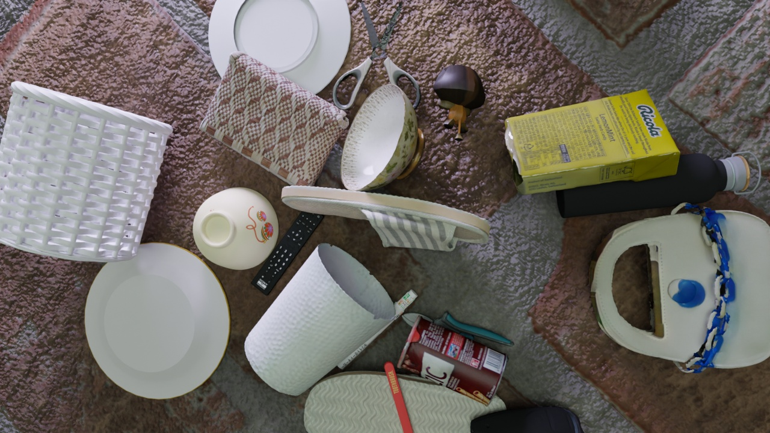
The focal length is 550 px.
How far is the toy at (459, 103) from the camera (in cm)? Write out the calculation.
Edge pixels: (443, 69), (462, 139)
Physical size ≈ 9.4 cm
Size in the image = √((462 − 443)² + (139 − 69)²) = 73 px
Distance from the camera = focal length × physical size ÷ size in the image = 550 × 9.4 ÷ 73 = 70.8 cm
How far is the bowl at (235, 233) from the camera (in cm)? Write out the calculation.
Edge pixels: (192, 228), (278, 228)
Physical size ≈ 11.8 cm
Size in the image = 278 − 192 = 86 px
Distance from the camera = focal length × physical size ÷ size in the image = 550 × 11.8 ÷ 86 = 75.5 cm
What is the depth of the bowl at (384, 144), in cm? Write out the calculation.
Edge pixels: (395, 84), (360, 191)
Physical size ≈ 14.3 cm
Size in the image = √((395 − 360)² + (191 − 84)²) = 113 px
Distance from the camera = focal length × physical size ÷ size in the image = 550 × 14.3 ÷ 113 = 69.6 cm
